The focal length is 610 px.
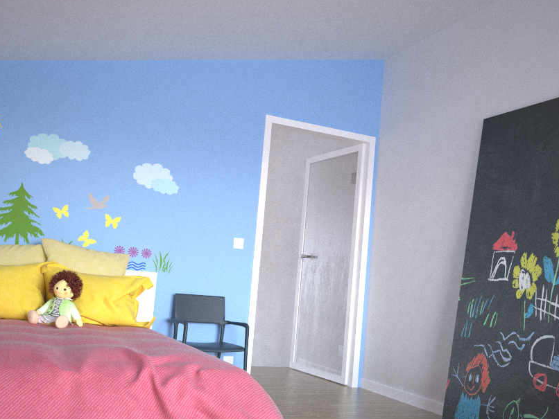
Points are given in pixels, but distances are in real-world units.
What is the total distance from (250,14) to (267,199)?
3685 mm

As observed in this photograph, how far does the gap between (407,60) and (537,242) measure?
2185 millimetres

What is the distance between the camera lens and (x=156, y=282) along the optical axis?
4427mm

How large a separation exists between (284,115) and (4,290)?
2.54 metres

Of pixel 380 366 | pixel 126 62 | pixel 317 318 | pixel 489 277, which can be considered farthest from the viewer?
pixel 317 318

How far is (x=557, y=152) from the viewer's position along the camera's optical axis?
11.6 ft

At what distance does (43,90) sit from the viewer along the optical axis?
4204 millimetres

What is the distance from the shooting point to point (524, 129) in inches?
149

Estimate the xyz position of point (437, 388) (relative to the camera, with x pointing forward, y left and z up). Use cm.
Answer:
(424, -110, -125)

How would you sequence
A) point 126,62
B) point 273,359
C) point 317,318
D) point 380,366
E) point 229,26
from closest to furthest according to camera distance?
point 229,26
point 126,62
point 380,366
point 317,318
point 273,359

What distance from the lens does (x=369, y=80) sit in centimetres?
535

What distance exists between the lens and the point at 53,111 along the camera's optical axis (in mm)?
4222

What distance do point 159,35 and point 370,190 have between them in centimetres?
220

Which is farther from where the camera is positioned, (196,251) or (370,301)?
(370,301)

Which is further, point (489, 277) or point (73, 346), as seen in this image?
point (489, 277)

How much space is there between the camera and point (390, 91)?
17.3 ft

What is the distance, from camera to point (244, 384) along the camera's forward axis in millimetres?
2429

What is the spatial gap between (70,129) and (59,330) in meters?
1.70

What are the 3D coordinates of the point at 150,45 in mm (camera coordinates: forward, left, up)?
(4206, 877, 1111)

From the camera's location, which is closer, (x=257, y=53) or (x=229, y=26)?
(x=229, y=26)

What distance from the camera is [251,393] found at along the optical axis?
241cm

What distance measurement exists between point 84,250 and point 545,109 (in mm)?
2982

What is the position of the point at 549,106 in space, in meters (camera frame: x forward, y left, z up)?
(3.66, -1.58, 0.60)
